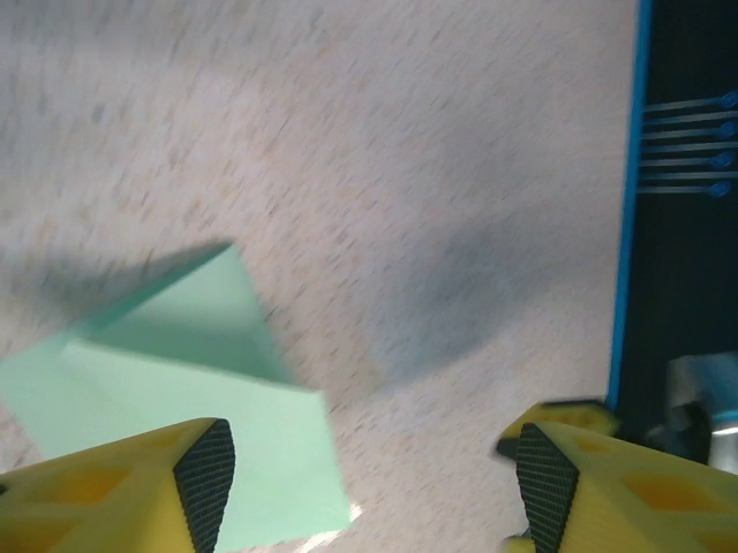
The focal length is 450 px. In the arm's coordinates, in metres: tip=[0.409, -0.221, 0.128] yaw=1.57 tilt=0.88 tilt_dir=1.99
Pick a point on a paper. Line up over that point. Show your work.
Paper: at (182, 351)
Where the gripper would land: (151, 333)
Offset right in the picture ≈ 0.011 m
Offset up in the picture ≈ -0.010 m
Picture right, in the arm's axes = (cos(yaw), sin(yaw)) = (cos(1.57), sin(1.57)) = (0.001, 1.000)
Picture up, in the arm's axes = (-sin(yaw), cos(yaw)) = (-1.000, 0.001)
Move = offset right · picture right + offset up · picture up = 0.011 · (0.001, 1.000) + (-0.010) · (-1.000, 0.001) = (0.010, 0.011) m
Goal = tip + move = (0.409, -0.221) + (0.010, 0.011) = (0.419, -0.210) m
Length of the move = √(0.010² + 0.011²) = 0.015 m
Lined up before moving (within 0.02 m)? 0.015 < 0.02, so yes
